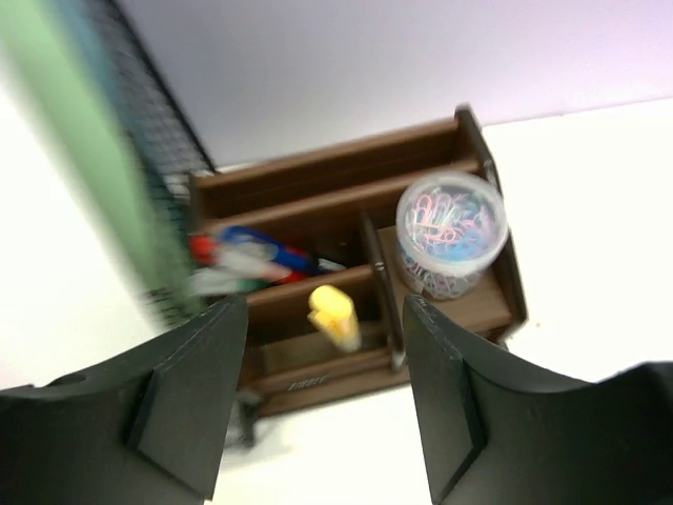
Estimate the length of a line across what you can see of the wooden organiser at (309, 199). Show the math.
Real size ≈ 17.8 cm
Edge pixels: (332, 148), (396, 384)
Size in the image = √((396 − 332)² + (384 − 148)²) = 245 px
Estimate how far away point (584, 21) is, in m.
0.326
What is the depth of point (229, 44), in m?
0.314
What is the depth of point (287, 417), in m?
0.319
